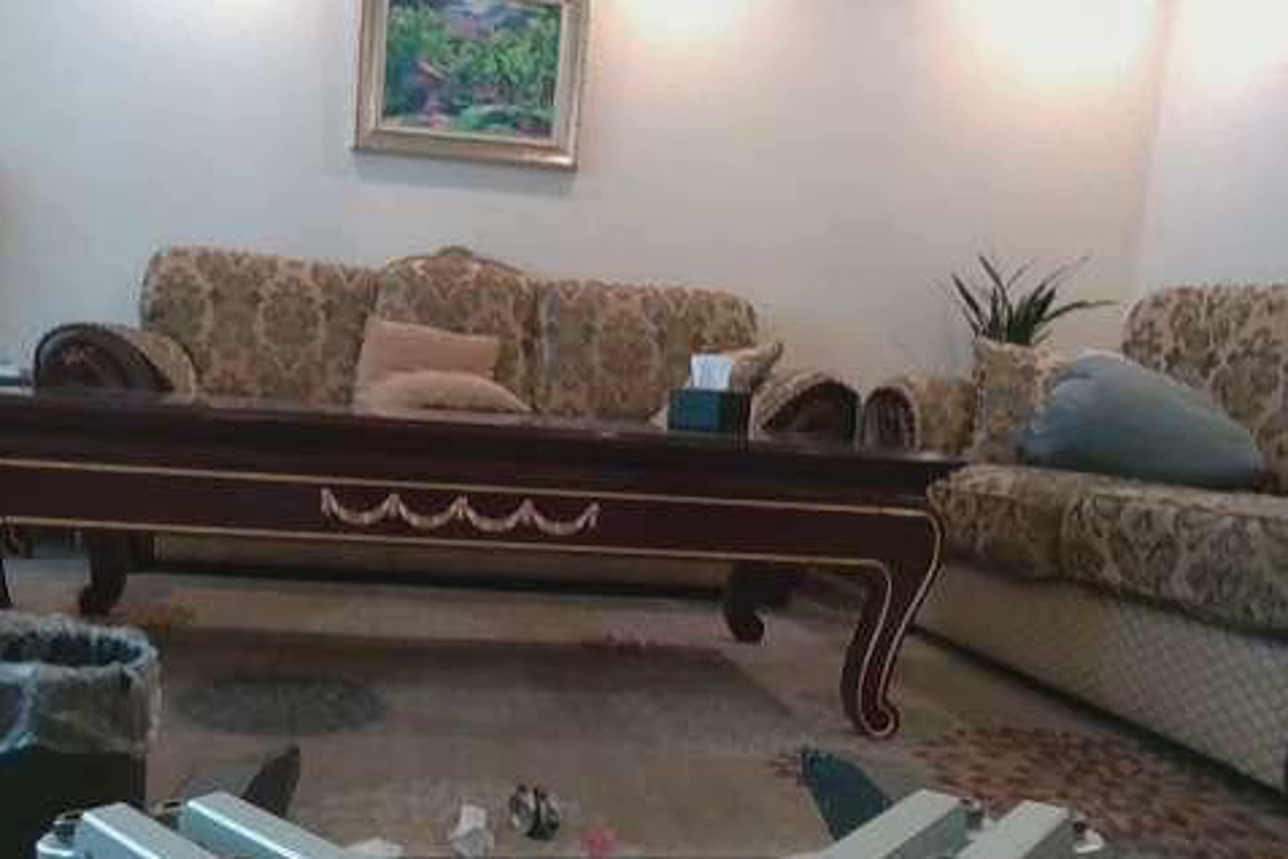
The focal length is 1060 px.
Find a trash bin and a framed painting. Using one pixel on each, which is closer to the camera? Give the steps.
Trash bin: pixel (33, 703), depth ≈ 101.5 cm
Framed painting: pixel (471, 49), depth ≈ 370.0 cm
Comparison: 101.5 < 370.0
Answer: trash bin
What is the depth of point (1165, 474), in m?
2.28
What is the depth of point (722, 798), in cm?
154.5
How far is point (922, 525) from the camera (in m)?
1.82
